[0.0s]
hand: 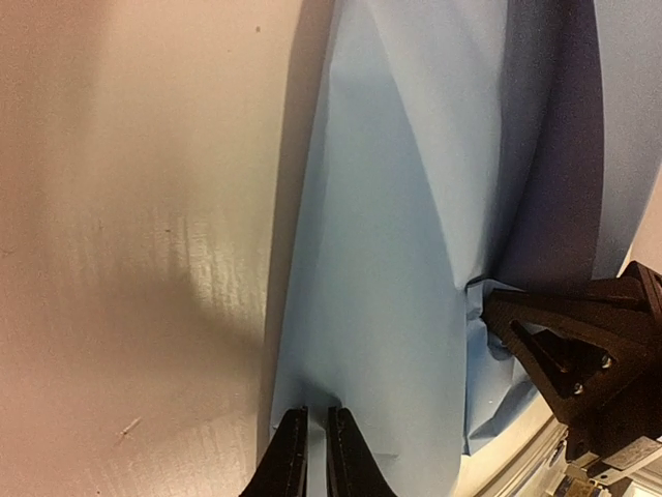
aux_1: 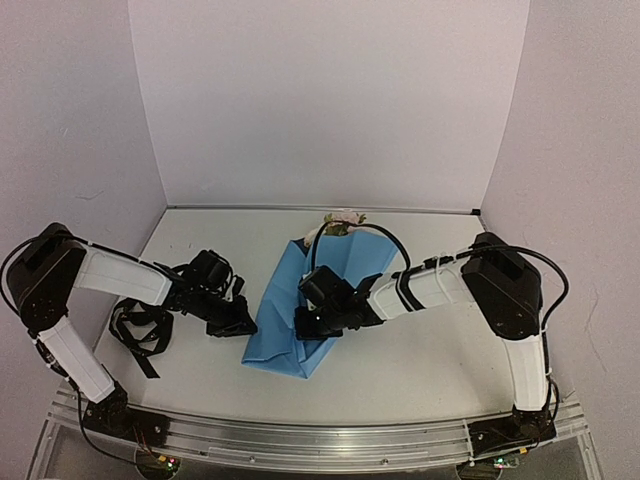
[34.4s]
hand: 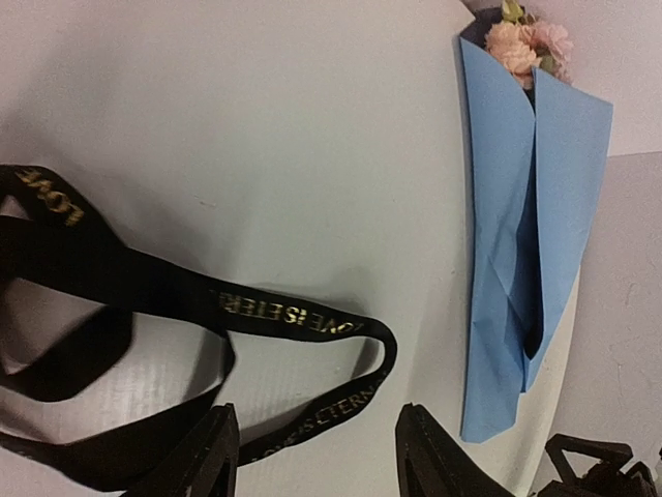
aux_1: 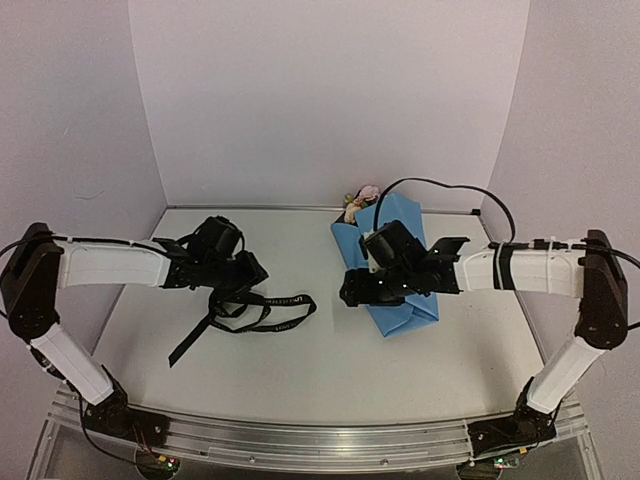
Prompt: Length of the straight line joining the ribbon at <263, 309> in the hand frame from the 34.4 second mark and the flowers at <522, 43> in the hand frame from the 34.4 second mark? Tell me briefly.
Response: About 384 millimeters, straight-line.

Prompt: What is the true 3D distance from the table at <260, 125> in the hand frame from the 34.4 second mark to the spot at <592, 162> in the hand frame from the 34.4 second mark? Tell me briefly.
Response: Somewhere around 376 millimeters.

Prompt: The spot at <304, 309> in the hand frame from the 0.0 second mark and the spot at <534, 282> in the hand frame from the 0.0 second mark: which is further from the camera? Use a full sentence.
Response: The farther one is the spot at <534, 282> in the hand frame from the 0.0 second mark.

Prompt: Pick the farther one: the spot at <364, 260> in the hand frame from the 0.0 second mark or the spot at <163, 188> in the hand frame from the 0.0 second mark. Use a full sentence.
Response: That's the spot at <364, 260> in the hand frame from the 0.0 second mark.

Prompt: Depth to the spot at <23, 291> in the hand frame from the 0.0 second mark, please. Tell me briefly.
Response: Approximately 60 millimeters.

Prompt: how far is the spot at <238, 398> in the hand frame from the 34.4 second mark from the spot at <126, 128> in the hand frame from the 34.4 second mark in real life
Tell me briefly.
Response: Roughly 154 millimeters in a straight line.

